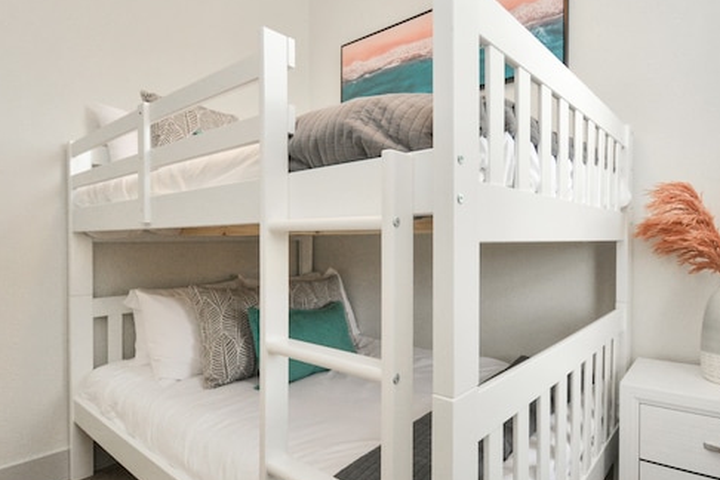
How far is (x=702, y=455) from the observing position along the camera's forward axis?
121 cm

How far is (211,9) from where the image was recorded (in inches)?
93.2

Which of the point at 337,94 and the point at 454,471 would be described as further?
the point at 337,94

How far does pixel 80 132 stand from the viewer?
193cm

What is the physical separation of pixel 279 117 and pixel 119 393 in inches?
48.0

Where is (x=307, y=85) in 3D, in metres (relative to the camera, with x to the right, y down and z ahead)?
(-0.33, -0.98, 2.90)

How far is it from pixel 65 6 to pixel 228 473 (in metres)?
1.91

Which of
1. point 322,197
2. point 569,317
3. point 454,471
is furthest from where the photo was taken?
point 569,317

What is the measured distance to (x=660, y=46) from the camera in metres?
1.63

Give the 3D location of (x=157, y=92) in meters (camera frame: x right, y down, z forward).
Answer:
(-0.95, -0.69, 2.14)

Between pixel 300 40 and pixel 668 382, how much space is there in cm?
259

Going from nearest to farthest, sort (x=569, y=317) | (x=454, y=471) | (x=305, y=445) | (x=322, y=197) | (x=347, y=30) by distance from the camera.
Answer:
(x=454, y=471) < (x=322, y=197) < (x=305, y=445) < (x=569, y=317) < (x=347, y=30)

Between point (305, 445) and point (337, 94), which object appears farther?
point (337, 94)

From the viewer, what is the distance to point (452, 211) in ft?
2.25

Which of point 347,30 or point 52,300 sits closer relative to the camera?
point 52,300

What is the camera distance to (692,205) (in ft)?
4.65

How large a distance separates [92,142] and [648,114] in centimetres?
204

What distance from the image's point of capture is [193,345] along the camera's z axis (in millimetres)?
1737

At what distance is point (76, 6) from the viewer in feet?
6.23

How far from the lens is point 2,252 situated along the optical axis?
5.67 feet

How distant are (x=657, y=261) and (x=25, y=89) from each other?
246 cm

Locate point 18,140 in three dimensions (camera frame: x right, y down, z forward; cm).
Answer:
(-131, -38, 176)

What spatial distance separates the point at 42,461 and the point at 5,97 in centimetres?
142
